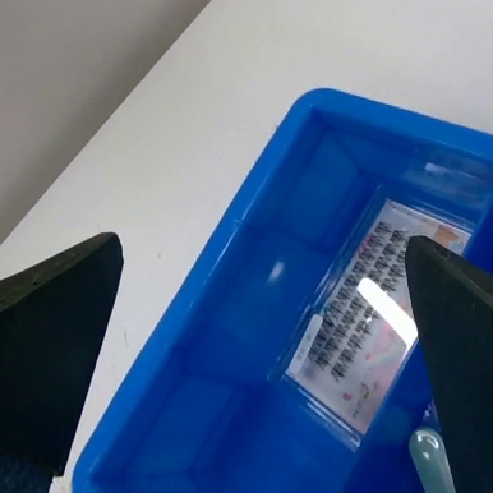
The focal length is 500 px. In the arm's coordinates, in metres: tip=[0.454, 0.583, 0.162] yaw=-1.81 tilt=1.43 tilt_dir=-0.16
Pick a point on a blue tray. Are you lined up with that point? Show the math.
Blue tray: at (202, 417)
Where the gripper would land if lowered vertically: (383, 337)
Offset right in the picture ~ -0.081 m
Offset up in the picture ~ -0.034 m
Picture right, in the arm's axes = (cos(yaw), sin(yaw)) = (cos(-1.81), sin(-1.81)) = (-0.237, -0.972)
Picture up, in the arm's axes = (-sin(yaw), cos(yaw)) = (0.972, -0.237)
Move = offset right * picture right + offset up * picture up = -0.081 * (-0.237, -0.972) + (-0.034) * (0.972, -0.237) = (-0.014, 0.087) m
New position = tip + move = (0.454, 0.583) + (-0.014, 0.087) = (0.440, 0.670) m
Distance to move = sqrt((-0.014)**2 + 0.087**2) = 0.088 m
Lined up (within 0.02 m)? 0.088 >= 0.02, so no
